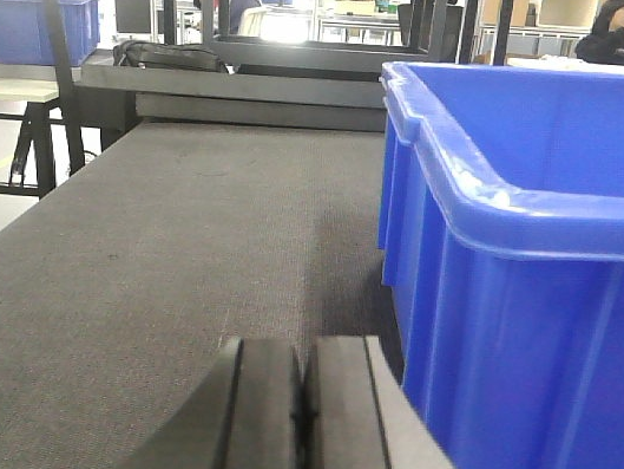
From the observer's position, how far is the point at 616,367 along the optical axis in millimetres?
204

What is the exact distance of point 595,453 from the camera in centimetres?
22.1

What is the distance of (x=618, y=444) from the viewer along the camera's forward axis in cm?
21.9

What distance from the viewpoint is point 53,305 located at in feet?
1.414

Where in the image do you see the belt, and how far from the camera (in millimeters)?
(165, 258), 512 millimeters

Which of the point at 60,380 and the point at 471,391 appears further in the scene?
the point at 60,380

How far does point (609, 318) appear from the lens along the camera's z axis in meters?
0.193

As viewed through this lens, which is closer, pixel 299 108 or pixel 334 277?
pixel 334 277

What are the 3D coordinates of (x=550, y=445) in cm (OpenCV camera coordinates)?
(8.6, 7.6, 22.0)

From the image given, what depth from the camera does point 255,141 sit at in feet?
2.994

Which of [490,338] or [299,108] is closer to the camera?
[490,338]

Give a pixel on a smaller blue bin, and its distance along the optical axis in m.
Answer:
[28,27], 1.354 m

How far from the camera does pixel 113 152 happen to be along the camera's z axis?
81.9 cm

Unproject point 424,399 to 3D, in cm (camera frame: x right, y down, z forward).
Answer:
(4.8, 7.1, 25.8)

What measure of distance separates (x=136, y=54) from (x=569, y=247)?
134.5 cm

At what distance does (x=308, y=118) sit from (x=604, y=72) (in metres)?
0.581

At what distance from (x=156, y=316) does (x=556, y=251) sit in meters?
0.314

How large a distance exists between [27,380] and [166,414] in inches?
3.66

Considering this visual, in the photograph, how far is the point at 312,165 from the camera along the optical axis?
0.801 m
